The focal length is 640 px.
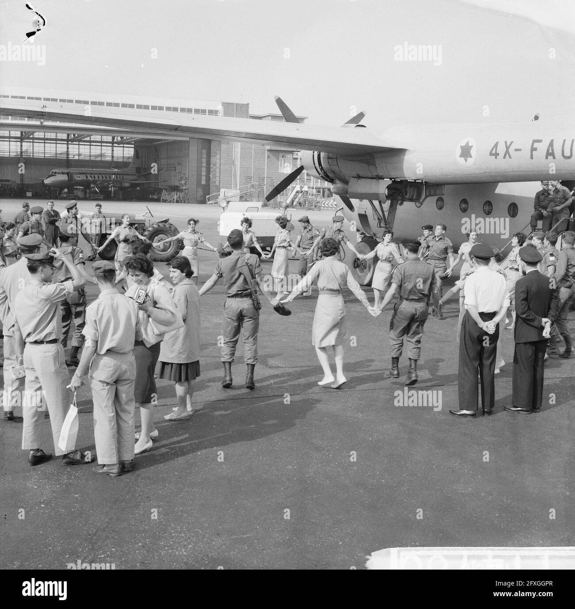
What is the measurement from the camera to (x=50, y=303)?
6.16 metres

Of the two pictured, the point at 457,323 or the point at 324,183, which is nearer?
the point at 457,323

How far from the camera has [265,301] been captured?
15.4m

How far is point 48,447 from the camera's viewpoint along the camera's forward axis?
22.1 feet

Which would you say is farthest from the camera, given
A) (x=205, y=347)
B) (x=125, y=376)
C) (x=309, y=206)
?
(x=309, y=206)

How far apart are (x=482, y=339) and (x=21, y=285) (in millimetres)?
5507

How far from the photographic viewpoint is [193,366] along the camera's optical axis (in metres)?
7.47

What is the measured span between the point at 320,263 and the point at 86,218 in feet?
46.6

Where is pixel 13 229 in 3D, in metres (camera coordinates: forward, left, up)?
(12.32, 5.24, 1.43)

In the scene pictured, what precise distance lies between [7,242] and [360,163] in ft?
32.3

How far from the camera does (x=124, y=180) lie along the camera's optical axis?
71750mm

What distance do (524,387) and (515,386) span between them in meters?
0.10

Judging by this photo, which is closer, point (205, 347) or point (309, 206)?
point (205, 347)

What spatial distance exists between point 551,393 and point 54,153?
246 ft

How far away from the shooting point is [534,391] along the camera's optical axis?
8055 millimetres

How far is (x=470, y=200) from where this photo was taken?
17.0m

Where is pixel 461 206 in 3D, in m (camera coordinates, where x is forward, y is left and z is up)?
(17.12, -4.62, 2.61)

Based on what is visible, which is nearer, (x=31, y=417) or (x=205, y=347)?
(x=31, y=417)

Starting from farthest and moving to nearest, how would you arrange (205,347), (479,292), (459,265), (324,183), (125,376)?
(324,183), (459,265), (205,347), (479,292), (125,376)

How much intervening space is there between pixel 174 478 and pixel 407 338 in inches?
169

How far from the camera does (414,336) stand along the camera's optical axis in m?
9.11
